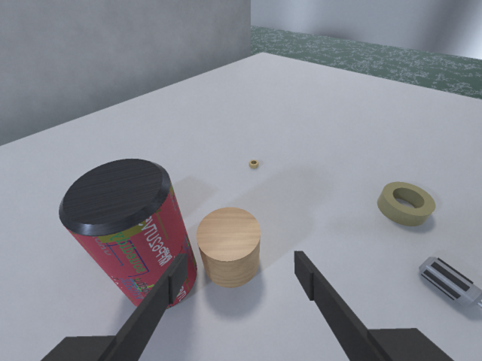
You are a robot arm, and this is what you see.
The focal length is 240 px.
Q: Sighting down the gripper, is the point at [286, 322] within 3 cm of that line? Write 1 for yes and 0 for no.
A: 0
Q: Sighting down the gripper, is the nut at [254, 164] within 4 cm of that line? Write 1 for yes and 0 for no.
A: 0
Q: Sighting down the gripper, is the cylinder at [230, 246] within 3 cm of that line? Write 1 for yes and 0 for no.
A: 1
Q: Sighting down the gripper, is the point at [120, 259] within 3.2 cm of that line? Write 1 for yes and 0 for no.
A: 0
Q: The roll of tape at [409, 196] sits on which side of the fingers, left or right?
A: Right.
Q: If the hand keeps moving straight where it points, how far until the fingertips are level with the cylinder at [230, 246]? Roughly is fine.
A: About 6 cm.
